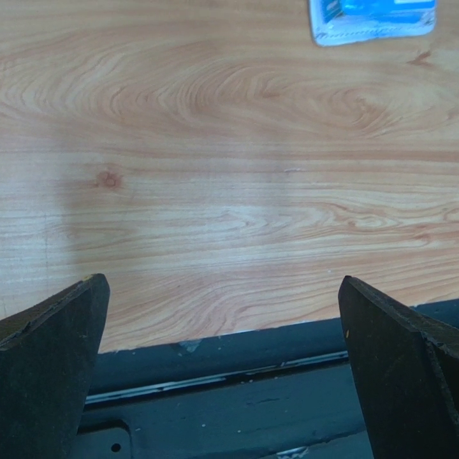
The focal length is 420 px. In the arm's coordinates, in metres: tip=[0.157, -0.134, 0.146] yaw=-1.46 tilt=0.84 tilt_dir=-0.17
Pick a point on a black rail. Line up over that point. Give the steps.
Black rail: at (243, 382)
Where the gripper would land: (164, 245)
Gap right in the image ≈ 0.060 m
Gap up in the image ≈ -0.105 m
Image right, in the arm's axes = (cos(yaw), sin(yaw)) = (cos(-1.46), sin(-1.46)) = (0.111, -0.994)
Image up, in the arm's axes = (-sin(yaw), cos(yaw)) = (0.994, 0.111)
Move = gap right · image right + gap up · image up = 0.060 · (0.111, -0.994) + (-0.105) · (0.994, 0.111) = (-0.098, -0.071) m
Goal = tip + move = (0.157, -0.134) + (-0.098, -0.071) = (0.059, -0.205) m
Length of the move = √((-0.098)² + (-0.071)²) = 0.121 m
Already lined up (within 0.02 m)? 0.121 ≥ 0.02, so no
